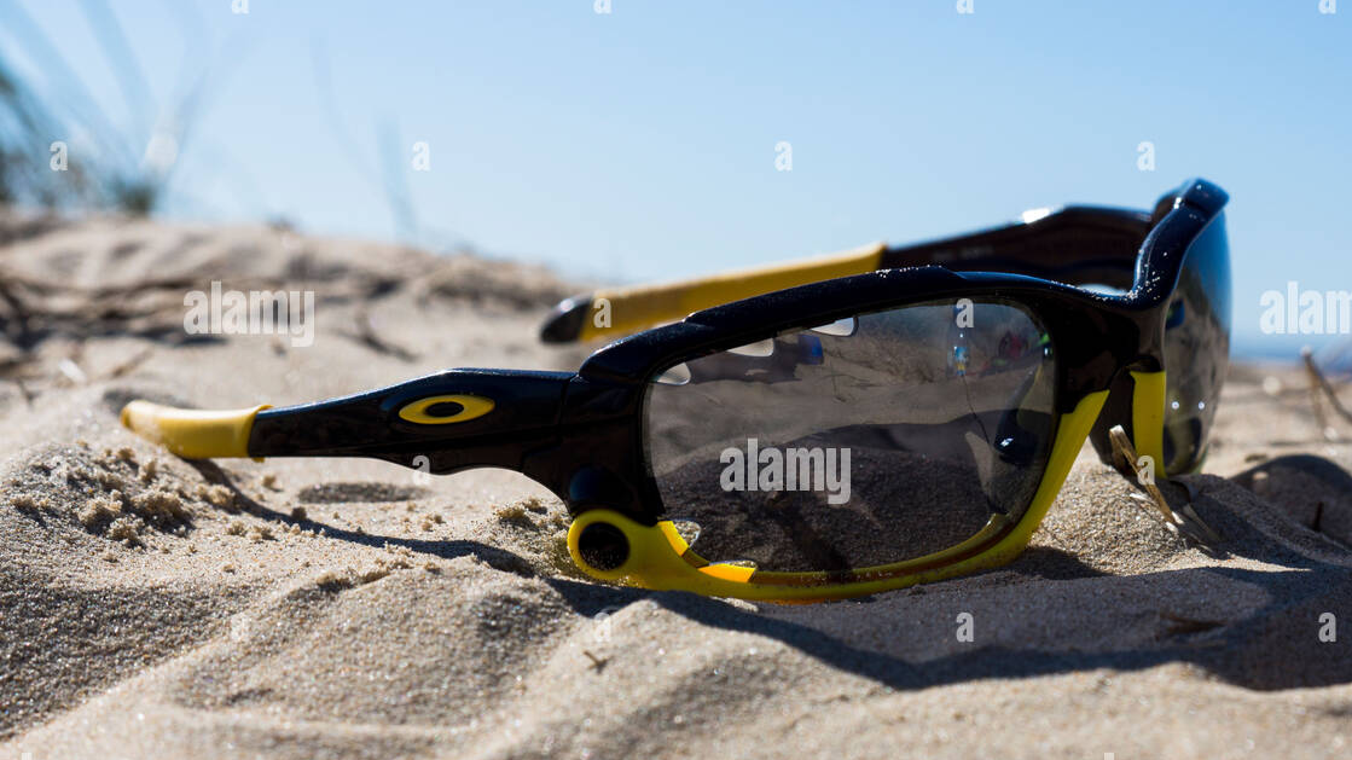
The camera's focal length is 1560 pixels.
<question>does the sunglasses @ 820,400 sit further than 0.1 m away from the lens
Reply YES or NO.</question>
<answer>YES</answer>
